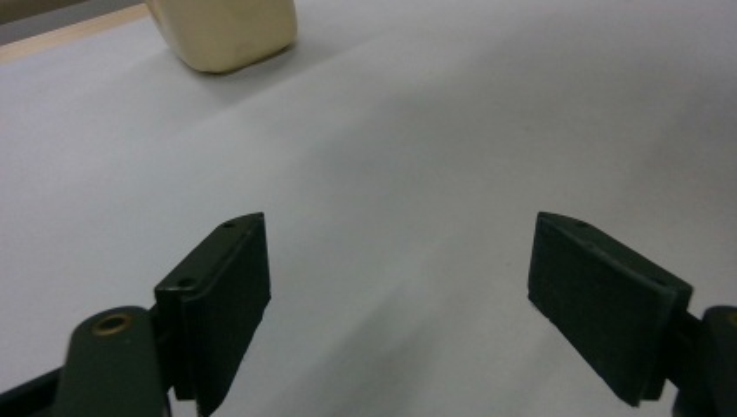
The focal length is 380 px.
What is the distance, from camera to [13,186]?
19.6 cm

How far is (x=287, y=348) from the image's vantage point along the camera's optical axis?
13.8 cm

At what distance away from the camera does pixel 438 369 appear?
13.1 cm

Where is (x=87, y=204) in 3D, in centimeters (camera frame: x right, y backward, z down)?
(-14.1, -18.7, -0.2)

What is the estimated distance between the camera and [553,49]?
271 mm

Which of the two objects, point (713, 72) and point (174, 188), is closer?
point (174, 188)

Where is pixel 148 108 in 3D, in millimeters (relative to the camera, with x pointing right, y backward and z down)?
(-140, -239, -64)

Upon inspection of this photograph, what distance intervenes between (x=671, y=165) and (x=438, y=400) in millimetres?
171

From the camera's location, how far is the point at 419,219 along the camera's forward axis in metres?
0.174

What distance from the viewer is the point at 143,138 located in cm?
21.9

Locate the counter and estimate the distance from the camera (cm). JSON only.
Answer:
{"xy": [418, 131], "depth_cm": 21.6}

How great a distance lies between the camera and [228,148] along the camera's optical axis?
21.1 cm

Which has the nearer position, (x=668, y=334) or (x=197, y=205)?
(x=668, y=334)

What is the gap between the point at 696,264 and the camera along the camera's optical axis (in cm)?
15.5

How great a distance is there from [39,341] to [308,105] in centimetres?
17.2

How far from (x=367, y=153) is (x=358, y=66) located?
0.297 feet

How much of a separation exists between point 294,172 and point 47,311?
0.387 ft
